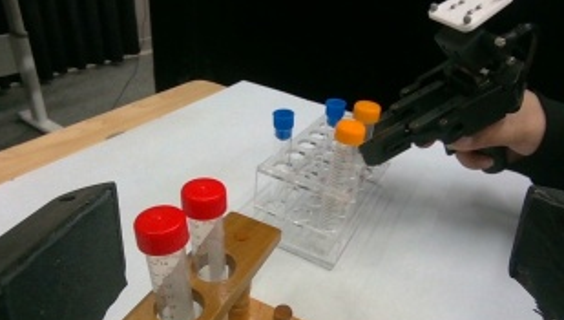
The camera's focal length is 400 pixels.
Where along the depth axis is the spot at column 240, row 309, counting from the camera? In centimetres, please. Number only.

24.8

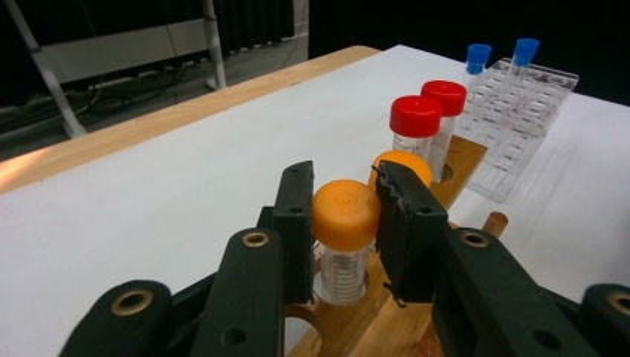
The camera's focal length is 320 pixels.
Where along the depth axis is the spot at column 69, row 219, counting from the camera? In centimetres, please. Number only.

25.8

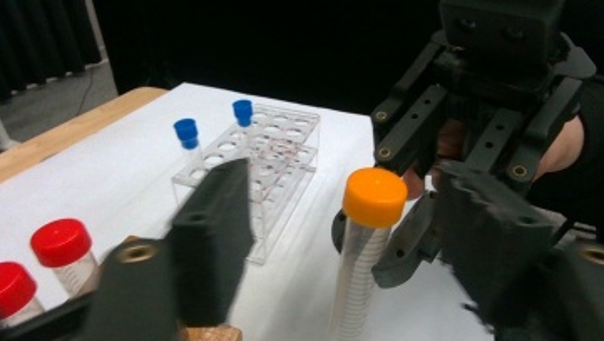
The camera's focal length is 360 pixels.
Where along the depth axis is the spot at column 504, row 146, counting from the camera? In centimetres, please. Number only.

14.6

